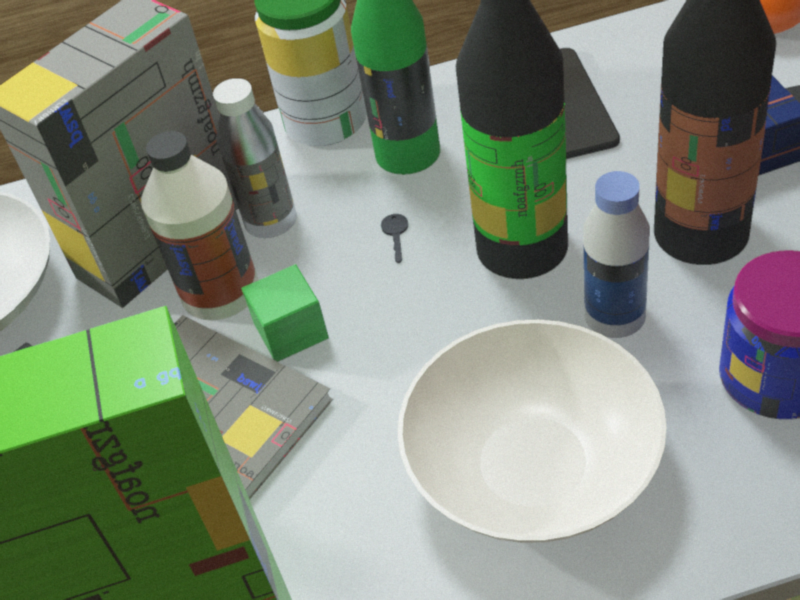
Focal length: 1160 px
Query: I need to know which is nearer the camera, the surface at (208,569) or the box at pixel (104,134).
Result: surface at (208,569)
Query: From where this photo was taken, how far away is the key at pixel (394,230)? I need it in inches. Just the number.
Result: 38.5
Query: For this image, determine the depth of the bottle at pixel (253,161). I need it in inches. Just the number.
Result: 36.6
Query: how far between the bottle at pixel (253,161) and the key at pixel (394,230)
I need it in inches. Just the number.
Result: 5.3
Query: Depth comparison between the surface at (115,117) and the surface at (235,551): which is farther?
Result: surface at (115,117)
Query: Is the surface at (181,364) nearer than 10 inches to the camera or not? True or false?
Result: False.
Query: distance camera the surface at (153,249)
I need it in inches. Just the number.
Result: 37.8
